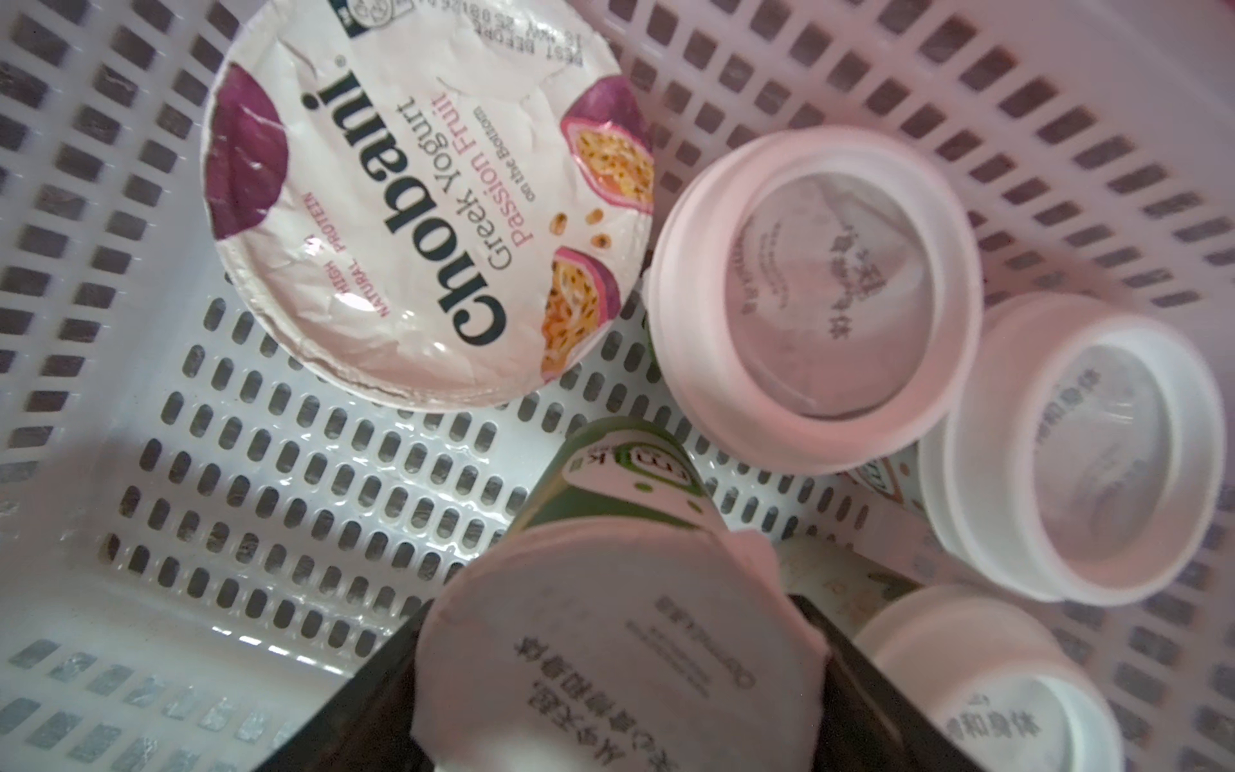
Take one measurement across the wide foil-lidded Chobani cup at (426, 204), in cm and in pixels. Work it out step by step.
Real span ≈ 9.4 cm
Opposite edges: (206, 204), (651, 204)
Span in the image = 651 - 206 = 445 px
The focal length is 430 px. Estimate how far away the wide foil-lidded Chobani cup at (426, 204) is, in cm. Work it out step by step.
Depth = focal length × real span / span in the image = 430 × 9.4 / 445 = 9.1 cm
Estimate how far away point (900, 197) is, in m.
0.091
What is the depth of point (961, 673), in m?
0.098
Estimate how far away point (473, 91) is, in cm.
9.9
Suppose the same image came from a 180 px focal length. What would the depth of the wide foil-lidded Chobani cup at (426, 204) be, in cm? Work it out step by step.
Depth = focal length × real span / span in the image = 180 × 9.4 / 445 = 3.8 cm
